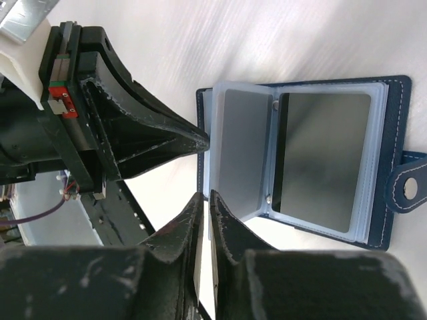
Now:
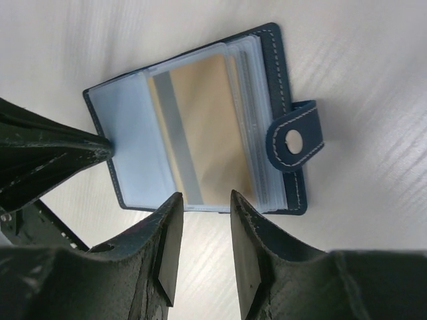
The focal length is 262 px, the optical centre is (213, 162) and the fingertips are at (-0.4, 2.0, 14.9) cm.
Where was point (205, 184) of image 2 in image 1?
[290, 196]
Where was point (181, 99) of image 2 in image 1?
[293, 119]
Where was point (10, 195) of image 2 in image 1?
[126, 165]
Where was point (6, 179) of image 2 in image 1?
[130, 151]
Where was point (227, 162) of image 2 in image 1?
[322, 184]
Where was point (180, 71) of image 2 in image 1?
[300, 96]
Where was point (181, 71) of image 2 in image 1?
[300, 96]
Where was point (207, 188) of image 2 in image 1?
[292, 201]
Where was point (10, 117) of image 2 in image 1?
[146, 101]
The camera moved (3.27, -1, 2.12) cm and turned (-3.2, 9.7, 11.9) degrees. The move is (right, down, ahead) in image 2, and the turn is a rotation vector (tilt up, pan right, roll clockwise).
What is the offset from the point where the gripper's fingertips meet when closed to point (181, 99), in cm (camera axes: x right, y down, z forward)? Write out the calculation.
In image 1: (293, 119)
Lens distortion: small
Corrected for the turn = (293, 119) rotated by (3.2, -9.7, -11.9) degrees = (236, 95)
Shift in x = 236 - 181 = 55 px
Pixels from centre = 236 - 213 = 23 px
Depth = (focal length * move right - pixels from centre * move ahead) / shift = (262 * 3.27 - 23 * 2.12) / 55 = (856.74 - 48.76) / 55 = 807.98 / 55 = 14.7 cm
Right of the camera = (x - centre x) * depth / focal length = (181 - 213) * 14.7 / 262 = -1.8 cm
Down from the camera = (y - centre y) * depth / focal length = (99 - 162) * 14.7 / 262 = -3.5 cm
Offset = (right, down, depth) - fingertips = (-1.8, -3.5, 14.7) - (-0.4, 2.0, 14.9) = (-1.4, -5.5, -0.2) cm
Would closing now pinch that exact spot? no
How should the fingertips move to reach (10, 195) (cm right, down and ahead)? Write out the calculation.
In image 1: (126, 165)
Lens distortion: small
Corrected for the turn = (126, 165) rotated by (3.2, -9.7, -11.9) degrees = (75, 174)
Shift in x = 75 - 10 = 65 px
Pixels from centre = 75 - 213 = -138 px
Depth = (focal length * move right - pixels from centre * move ahead) / shift = (262 * 3.27 - (-138) * 2.12) / 65 = (856.74 - (-292.56)) / 65 = 1149.3 / 65 = 17.7 cm
Right of the camera: about -13.9 cm
Down from the camera: about 2.3 cm
Offset = (right, down, depth) - fingertips = (-13.9, 2.3, 17.7) - (-0.4, 2.0, 14.9) = (-13.5, 0.3, 2.8) cm
Would closing now pinch that exact spot? no
